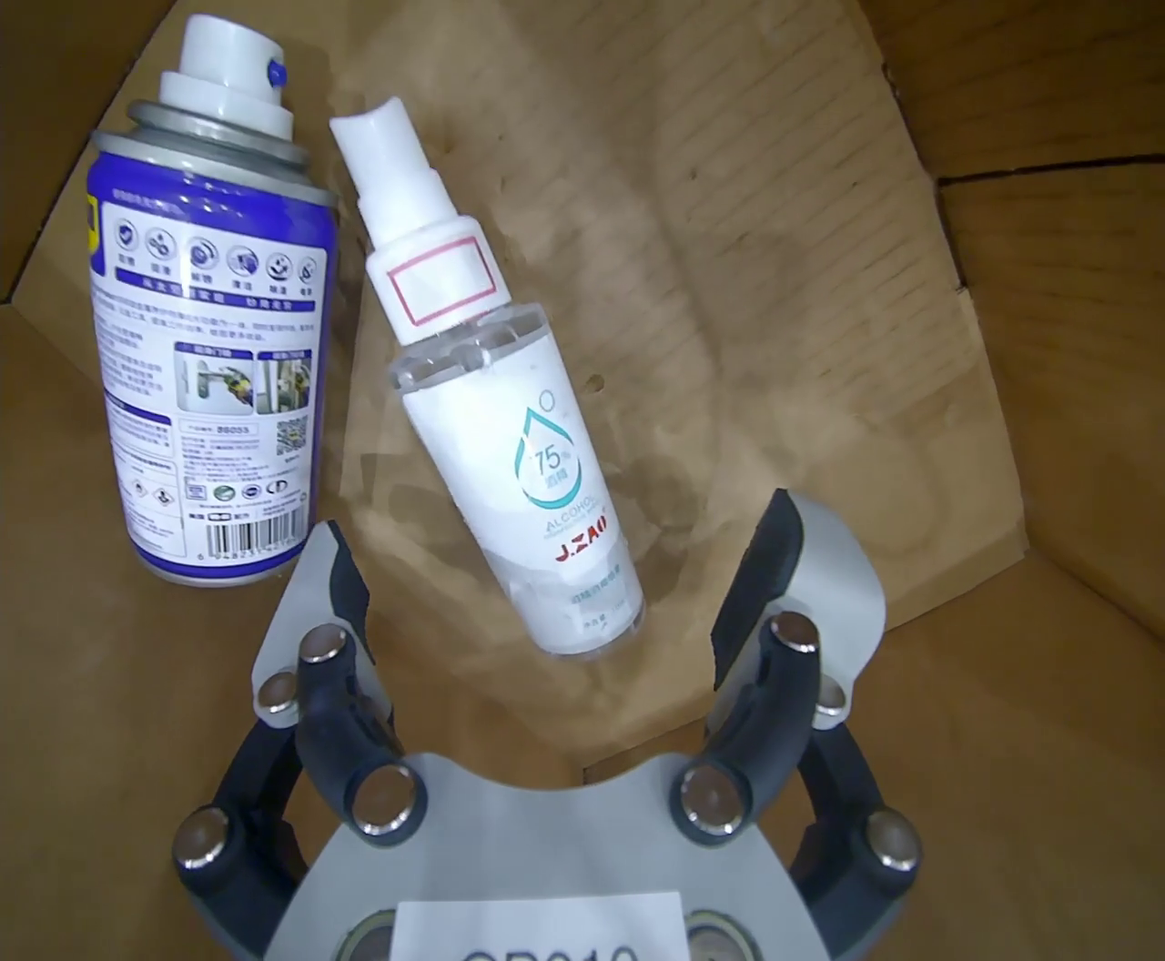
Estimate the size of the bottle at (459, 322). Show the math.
True size ≈ 13.3 cm
Endpoints: (380, 106), (580, 653)
Apparent size = sqrt((580 - 380)^2 + (653 - 106)^2) = 582 px
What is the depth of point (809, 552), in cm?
8.5
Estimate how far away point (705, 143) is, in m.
0.101
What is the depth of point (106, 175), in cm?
6.7
